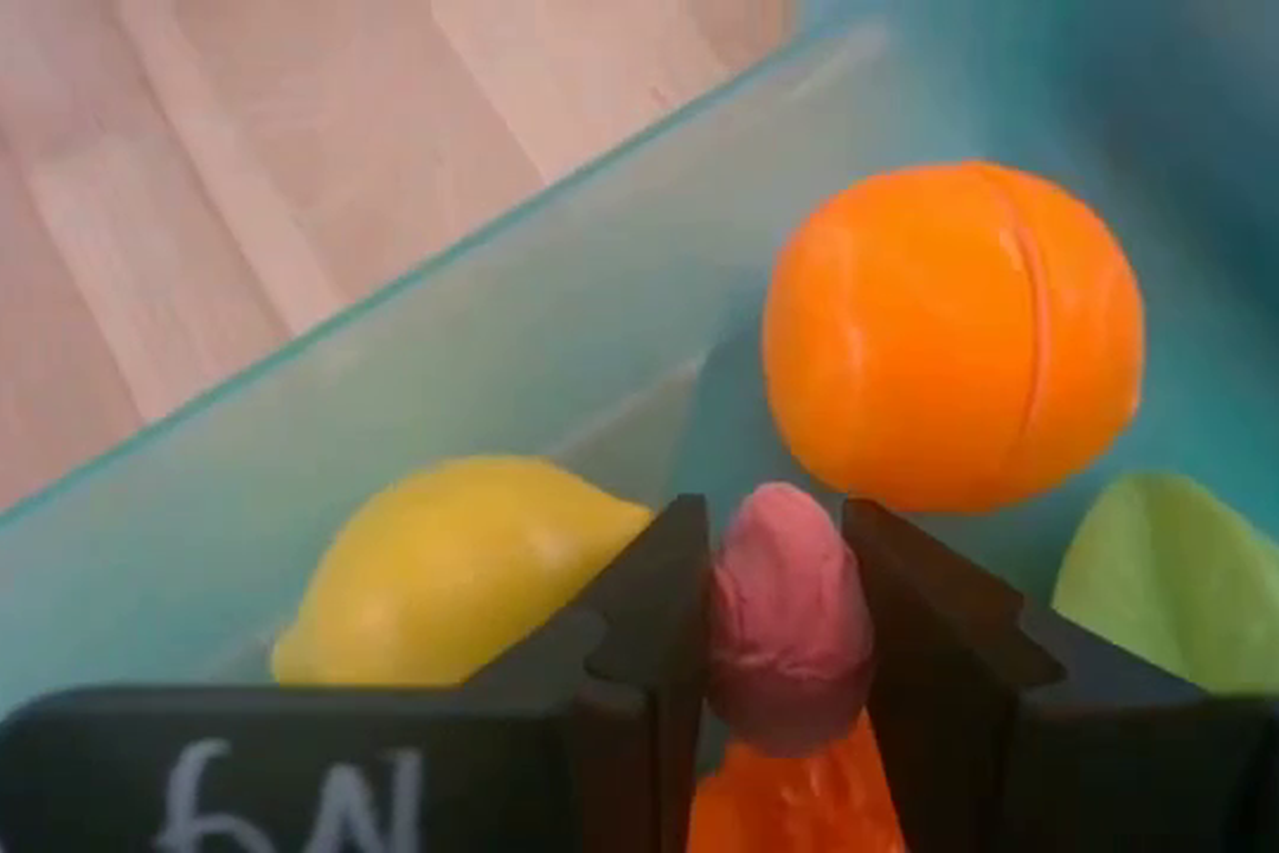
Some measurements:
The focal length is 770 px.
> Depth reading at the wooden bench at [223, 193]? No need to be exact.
16 centimetres
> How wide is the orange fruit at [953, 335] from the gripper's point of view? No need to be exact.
5 centimetres
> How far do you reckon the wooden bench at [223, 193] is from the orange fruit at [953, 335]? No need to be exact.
15 centimetres
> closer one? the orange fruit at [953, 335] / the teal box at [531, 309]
The orange fruit
